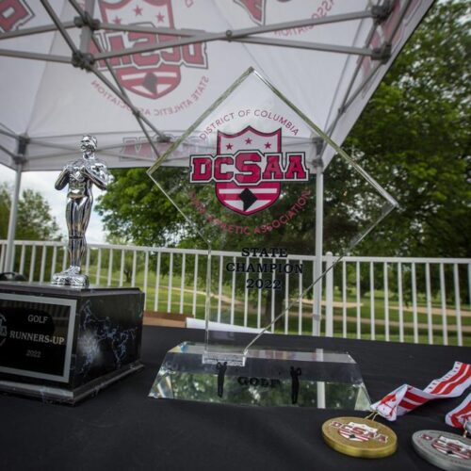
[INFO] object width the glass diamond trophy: 8.9 in
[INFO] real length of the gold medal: 2.1 in
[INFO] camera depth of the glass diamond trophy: 16.9 in
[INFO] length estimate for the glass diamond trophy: 13.6 in
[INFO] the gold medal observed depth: 12.0 in
